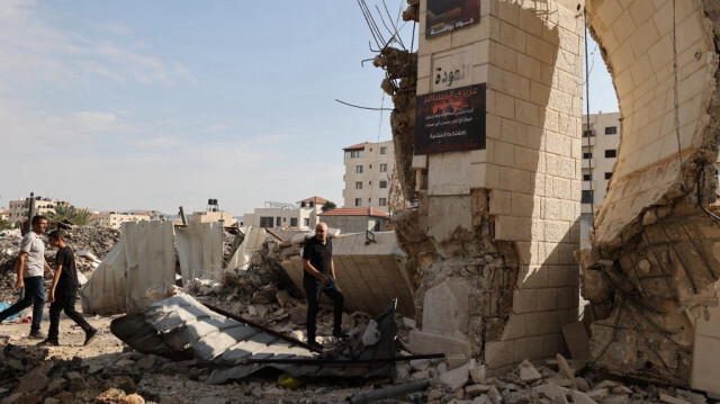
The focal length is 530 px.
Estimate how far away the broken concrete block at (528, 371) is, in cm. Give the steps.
Edges: (518, 376), (542, 376)
Physical size ~ 22.9 cm
Size in pixels = 542 - 518 = 24 px
Distance from the camera = focal length * physical size / size in pixels = 530 * 22.9 / 24 = 505.7 cm
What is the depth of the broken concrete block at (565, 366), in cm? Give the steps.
Edges: (556, 354), (574, 379)
Physical size ~ 29.9 cm
Size in pixels = sqrt((574 - 556)**2 + (379 - 354)**2) = 31 px
Distance from the camera = focal length * physical size / size in pixels = 530 * 29.9 / 31 = 511.2 cm
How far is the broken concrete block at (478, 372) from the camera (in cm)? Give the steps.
Edges: (475, 359), (475, 383)
Physical size ~ 21.8 cm
Size in pixels = 383 - 359 = 24 px
Distance from the camera = focal length * physical size / size in pixels = 530 * 21.8 / 24 = 481.4 cm
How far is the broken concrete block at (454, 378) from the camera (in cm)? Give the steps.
Edges: (439, 379), (469, 368)
Physical size ~ 30.0 cm
Size in pixels = sqrt((469 - 439)**2 + (379 - 368)**2) = 32 px
Distance from the camera = focal length * physical size / size in pixels = 530 * 30.0 / 32 = 496.9 cm
